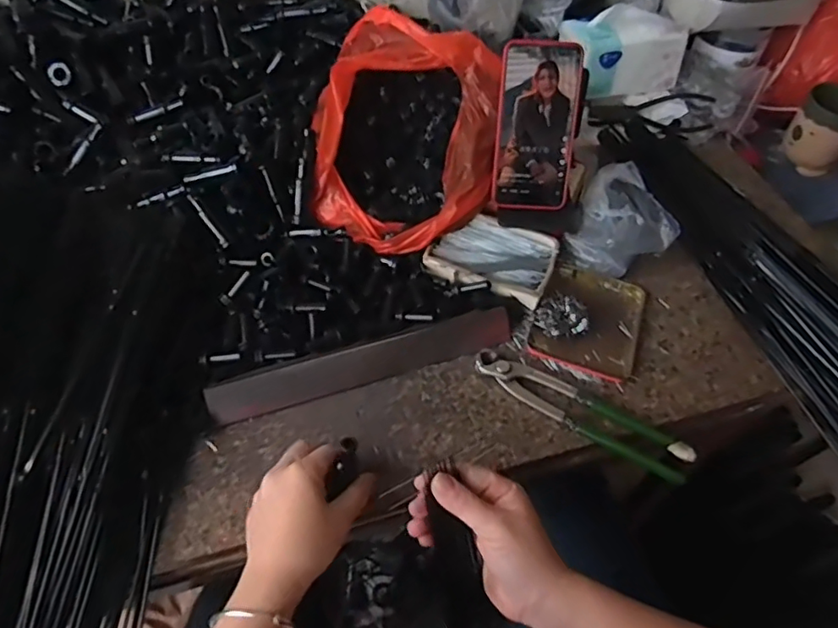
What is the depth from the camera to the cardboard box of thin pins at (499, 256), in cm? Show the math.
Edge pixels: (426, 250), (545, 290)
True size across the view: about 13.2 cm
Size in pixels = sqrt((545 - 426)^2 + (290 - 250)^2) = 126 px
Focal length: about 570 px
Distance from the camera = focal length * true size / size in pixels = 570 * 13.2 / 126 = 59.7 cm
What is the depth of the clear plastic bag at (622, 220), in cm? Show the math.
Edge pixels: (571, 260), (656, 198)
True size across the view: about 11.5 cm
Size in pixels = sqrt((656 - 571)^2 + (260 - 198)^2) = 105 px
Distance from the camera = focal length * true size / size in pixels = 570 * 11.5 / 105 = 62.4 cm
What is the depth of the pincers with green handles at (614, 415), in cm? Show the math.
Edge pixels: (479, 352), (685, 462)
True size across the view: about 21.0 cm
Size in pixels = sqrt((685 - 479)^2 + (462 - 352)^2) = 234 px
Distance from the camera = focal length * true size / size in pixels = 570 * 21.0 / 234 = 51.2 cm
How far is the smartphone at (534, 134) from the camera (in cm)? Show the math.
Edge pixels: (546, 39), (533, 210)
True size across the view: about 17.2 cm
Size in pixels = sqrt((546 - 533)^2 + (210 - 39)^2) = 171 px
Distance from the camera = focal length * true size / size in pixels = 570 * 17.2 / 171 = 57.3 cm
